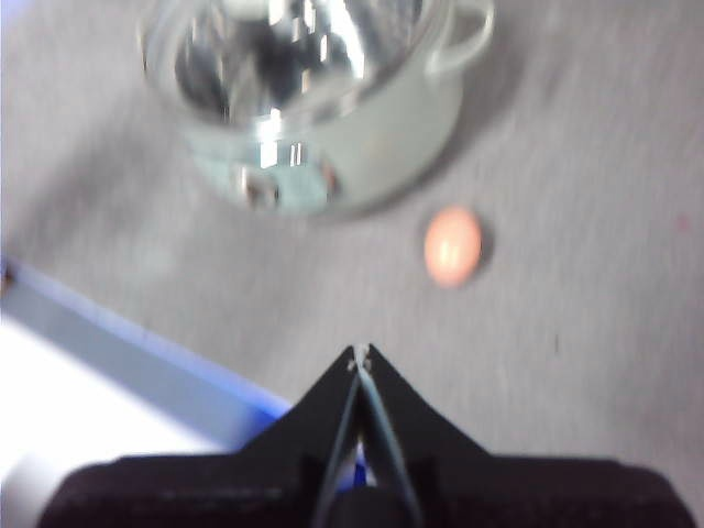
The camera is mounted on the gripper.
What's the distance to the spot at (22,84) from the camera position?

About 667 mm

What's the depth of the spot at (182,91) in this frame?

About 404 mm

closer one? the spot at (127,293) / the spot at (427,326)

The spot at (427,326)

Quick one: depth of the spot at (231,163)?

About 360 mm

